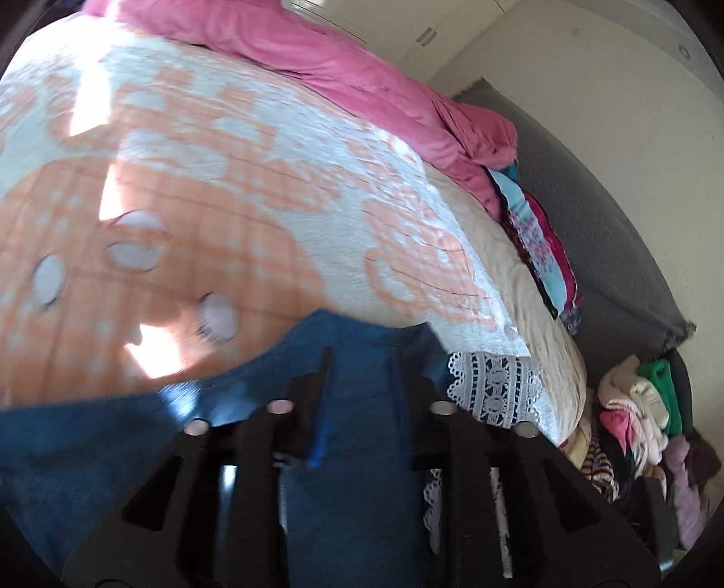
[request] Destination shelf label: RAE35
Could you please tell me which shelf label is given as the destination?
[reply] Shelf label RAE35
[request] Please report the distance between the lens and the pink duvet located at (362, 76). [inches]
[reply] Approx. 22.6 in.
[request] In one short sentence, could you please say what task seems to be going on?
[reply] The gripper seems to be handling dark blue fabric on the bed, perhaps to fold or tidy it.
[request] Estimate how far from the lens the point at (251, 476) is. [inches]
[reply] Approx. 2.0 in.
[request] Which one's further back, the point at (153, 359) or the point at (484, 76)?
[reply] The point at (484, 76).
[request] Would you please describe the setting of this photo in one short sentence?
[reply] It is a bedroom, seen from over a bed with rumpled fabrics on it.
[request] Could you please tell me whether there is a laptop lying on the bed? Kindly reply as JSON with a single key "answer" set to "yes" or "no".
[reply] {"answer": "no"}
